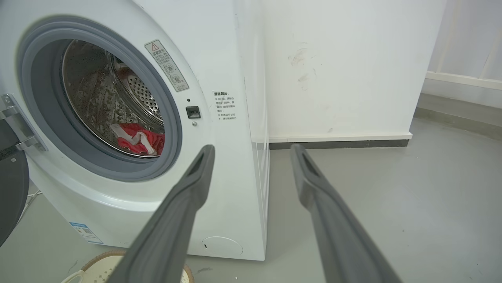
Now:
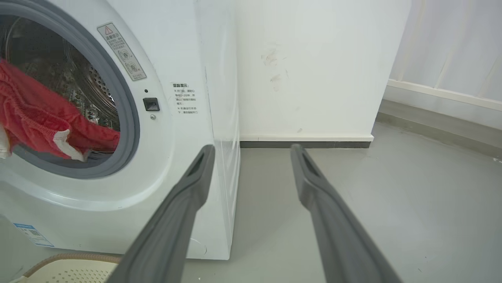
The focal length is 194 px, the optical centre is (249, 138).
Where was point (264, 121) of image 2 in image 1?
[292, 121]
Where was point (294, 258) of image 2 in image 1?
hidden
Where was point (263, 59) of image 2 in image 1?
[290, 60]
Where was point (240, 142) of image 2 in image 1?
[270, 143]
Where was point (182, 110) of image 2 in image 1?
[222, 116]
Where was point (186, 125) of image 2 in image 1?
[226, 130]
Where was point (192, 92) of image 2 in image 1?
[231, 100]
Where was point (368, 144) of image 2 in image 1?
[406, 142]
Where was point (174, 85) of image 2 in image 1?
[215, 93]
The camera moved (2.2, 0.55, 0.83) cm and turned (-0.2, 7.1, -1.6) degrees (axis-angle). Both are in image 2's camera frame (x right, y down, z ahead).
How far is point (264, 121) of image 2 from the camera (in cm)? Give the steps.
Same point in image 1: (292, 121)
Lens distortion: small
Without the rotation = (292, 121) rotated by (0.2, -7.1, 1.6) degrees = (268, 122)
Shift in x = 268 − 264 = 4 px, too small to triangulate
Depth ≈ 96.7 cm
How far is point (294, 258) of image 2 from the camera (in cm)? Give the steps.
Same point in image 1: hidden, so can't triangulate
Depth ≈ 56.0 cm
